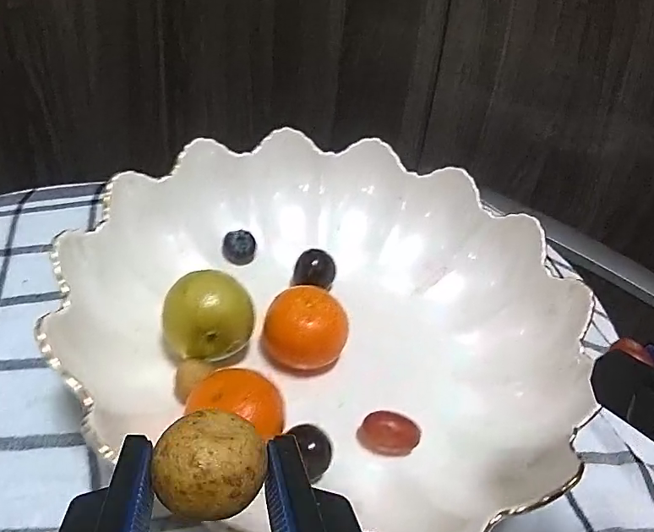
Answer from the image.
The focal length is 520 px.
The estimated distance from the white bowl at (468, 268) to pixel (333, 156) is 12 cm.
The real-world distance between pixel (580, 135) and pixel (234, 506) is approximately 53 cm.
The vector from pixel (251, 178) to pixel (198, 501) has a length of 27 cm.
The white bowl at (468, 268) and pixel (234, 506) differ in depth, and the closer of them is pixel (234, 506).
